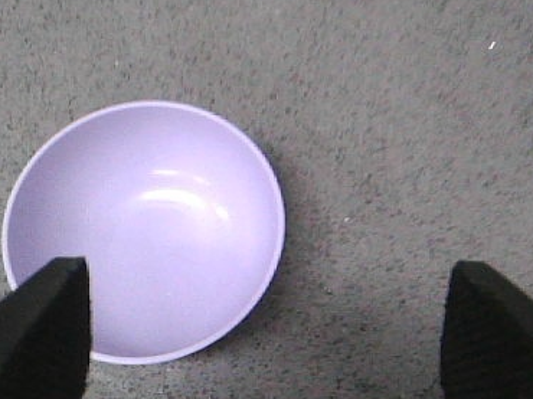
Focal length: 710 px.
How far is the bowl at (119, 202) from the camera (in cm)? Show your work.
Actual size ≈ 13.5 cm
Opposite edges: (47, 141), (247, 313)
Size in pixels = √((247 − 47)² + (313 − 141)²) = 264 px
Distance = focal length × actual size / size in pixels = 710 × 13.5 / 264 = 36.3 cm
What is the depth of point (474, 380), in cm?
10.7
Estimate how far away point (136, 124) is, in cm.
38.4
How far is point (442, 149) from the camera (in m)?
0.440
